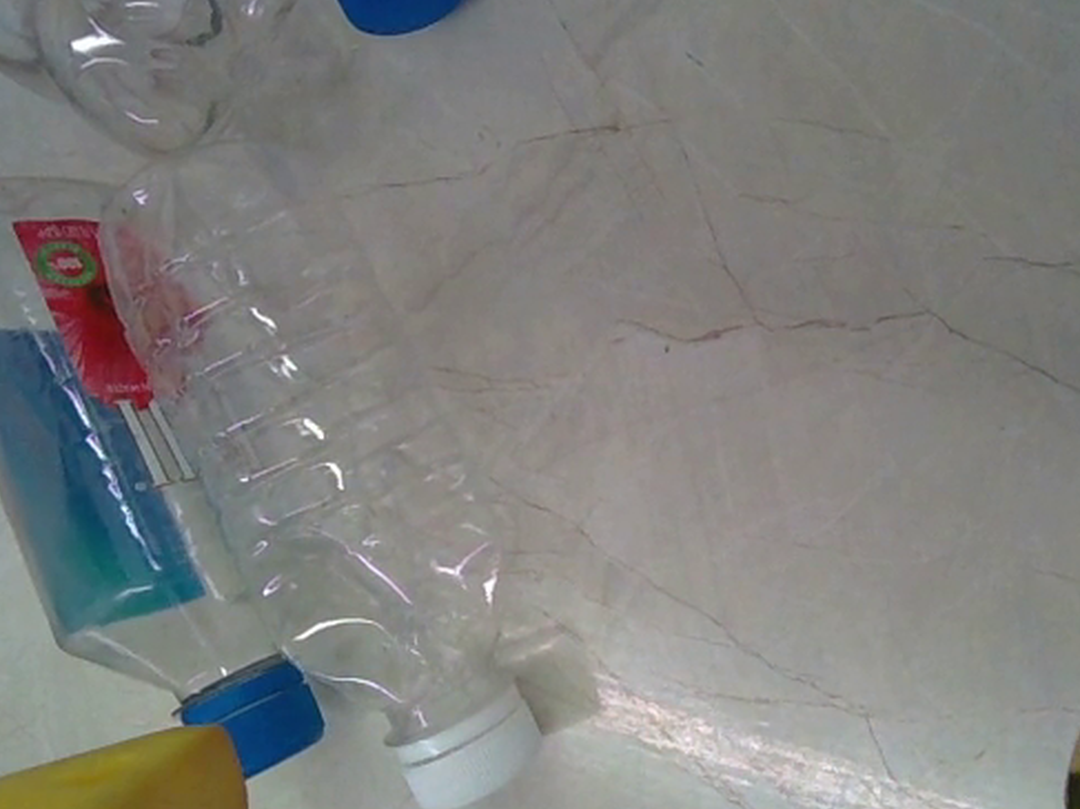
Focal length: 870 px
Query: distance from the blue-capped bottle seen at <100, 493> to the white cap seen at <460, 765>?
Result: Roughly 10.7 centimeters in a straight line.
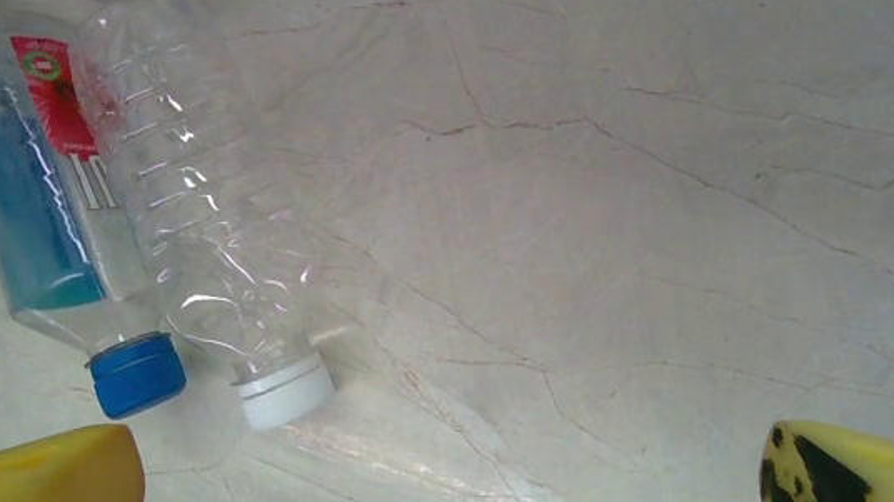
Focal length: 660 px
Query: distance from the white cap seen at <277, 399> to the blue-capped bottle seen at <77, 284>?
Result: Roughly 8.4 centimeters in a straight line.
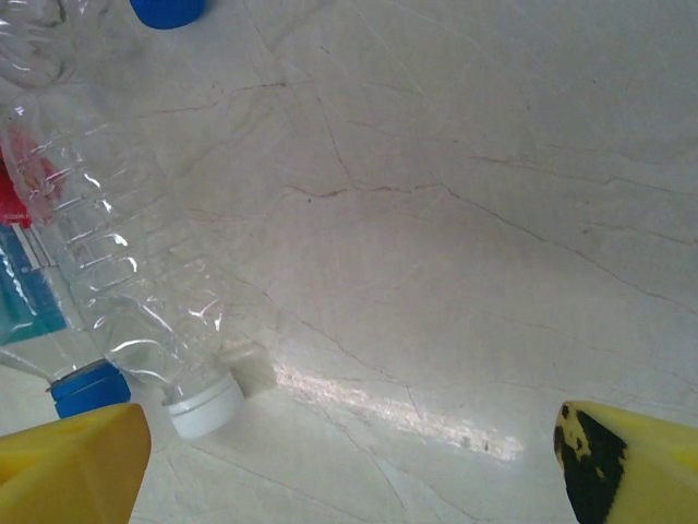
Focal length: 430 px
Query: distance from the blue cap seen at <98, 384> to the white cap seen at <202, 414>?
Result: Roughly 5.7 centimeters in a straight line.
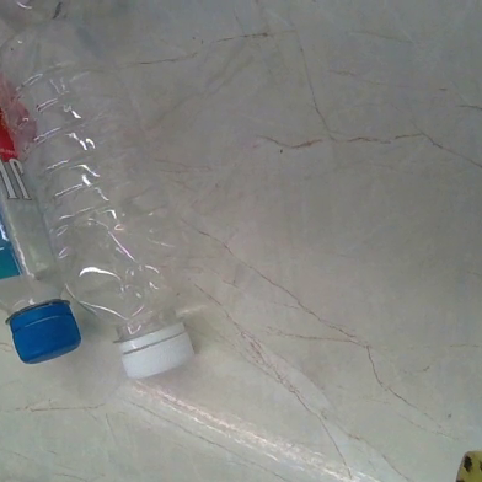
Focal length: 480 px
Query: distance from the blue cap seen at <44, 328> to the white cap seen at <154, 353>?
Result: Roughly 5.7 centimeters in a straight line.
